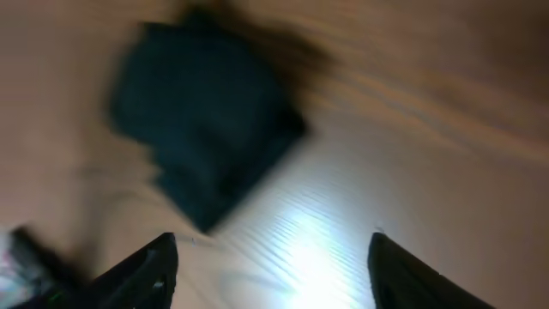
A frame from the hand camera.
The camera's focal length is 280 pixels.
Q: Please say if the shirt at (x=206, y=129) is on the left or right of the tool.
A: Left
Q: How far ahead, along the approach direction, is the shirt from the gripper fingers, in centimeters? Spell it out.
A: Nineteen centimetres
